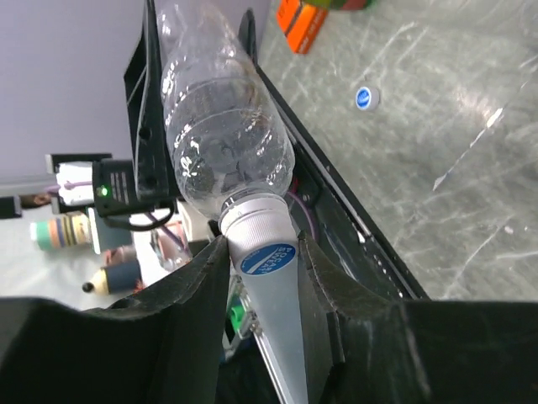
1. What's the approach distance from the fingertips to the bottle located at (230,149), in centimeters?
3.7 centimeters
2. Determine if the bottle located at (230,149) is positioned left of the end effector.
Yes
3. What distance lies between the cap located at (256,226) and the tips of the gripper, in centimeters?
1.0 centimeters
